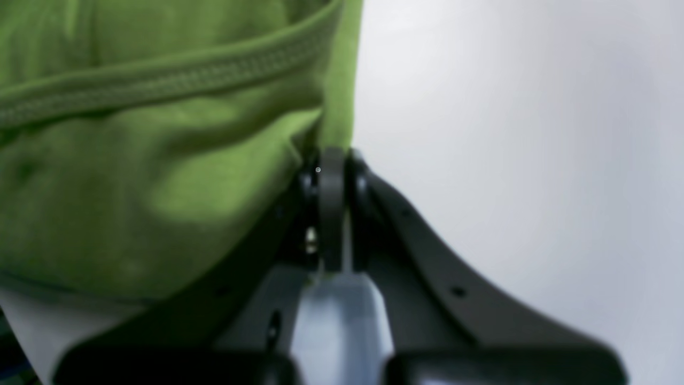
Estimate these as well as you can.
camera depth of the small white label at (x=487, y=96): not in frame
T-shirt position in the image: (x=133, y=187)
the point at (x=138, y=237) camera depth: 11.5cm
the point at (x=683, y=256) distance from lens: 11.7cm
